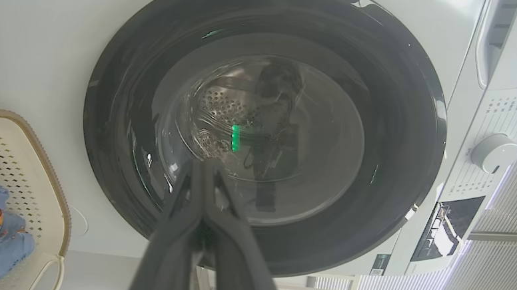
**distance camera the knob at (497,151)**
From the viewpoint of this photo, the knob at (497,151) is 0.411m away.

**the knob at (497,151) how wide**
From the image, the width of the knob at (497,151) is estimated at 0.050m.

